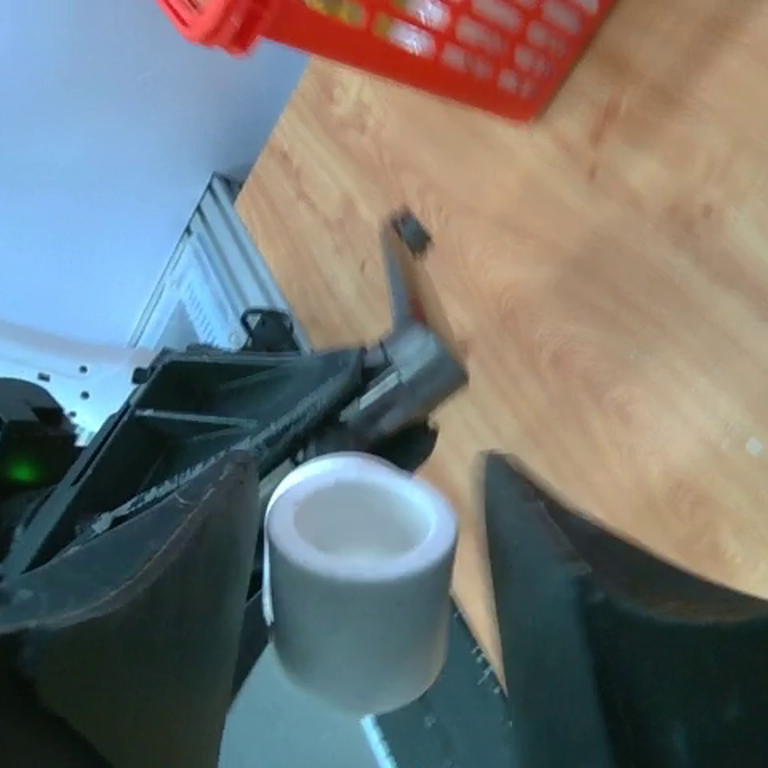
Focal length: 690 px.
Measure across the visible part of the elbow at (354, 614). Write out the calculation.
True span ≈ 5.5 cm
Endpoints: (348, 710), (365, 455)
Apparent span = sqrt((365 - 348)^2 + (710 - 455)^2) = 256 px
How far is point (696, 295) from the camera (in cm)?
36.4
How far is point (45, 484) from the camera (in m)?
0.309
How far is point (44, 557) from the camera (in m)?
0.207
